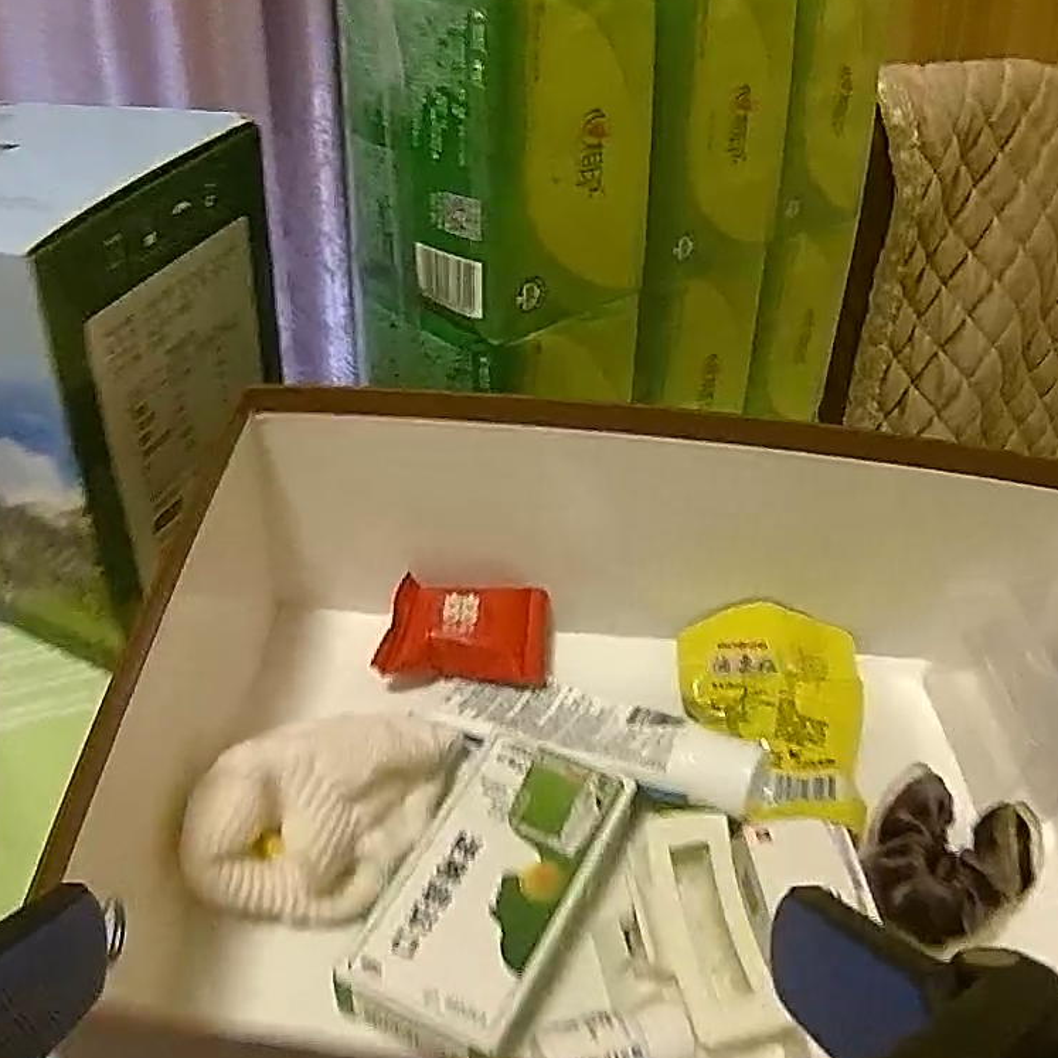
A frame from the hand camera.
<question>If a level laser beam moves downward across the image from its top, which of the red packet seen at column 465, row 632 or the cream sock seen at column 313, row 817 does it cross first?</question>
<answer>the red packet</answer>
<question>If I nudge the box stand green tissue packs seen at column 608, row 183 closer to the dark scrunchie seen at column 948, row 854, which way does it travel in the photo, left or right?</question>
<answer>right</answer>
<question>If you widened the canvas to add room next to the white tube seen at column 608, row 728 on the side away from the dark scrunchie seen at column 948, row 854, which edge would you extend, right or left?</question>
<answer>left</answer>
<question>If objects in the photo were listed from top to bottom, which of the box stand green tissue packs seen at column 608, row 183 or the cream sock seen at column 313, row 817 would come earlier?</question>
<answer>the box stand green tissue packs</answer>
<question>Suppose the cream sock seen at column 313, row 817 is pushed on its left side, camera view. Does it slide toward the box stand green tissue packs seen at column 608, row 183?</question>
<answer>yes</answer>
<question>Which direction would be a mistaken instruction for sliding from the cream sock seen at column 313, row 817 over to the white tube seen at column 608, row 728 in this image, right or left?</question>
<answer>left</answer>
